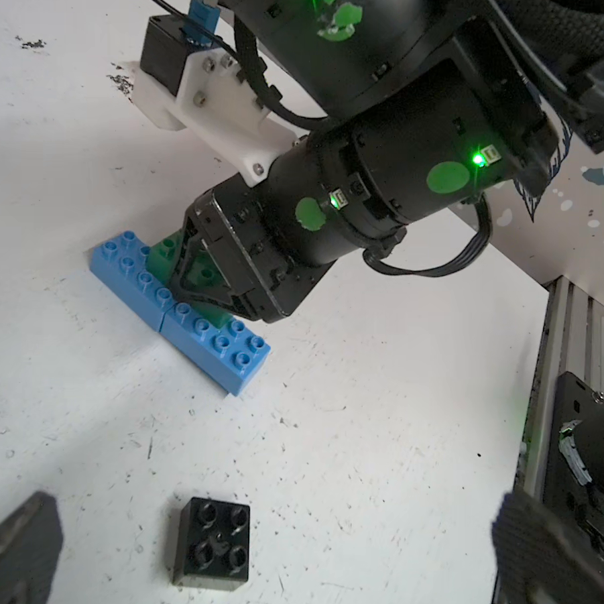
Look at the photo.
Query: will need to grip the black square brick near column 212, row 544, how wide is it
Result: 3.4 centimeters
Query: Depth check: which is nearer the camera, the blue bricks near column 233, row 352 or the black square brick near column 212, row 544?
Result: the black square brick
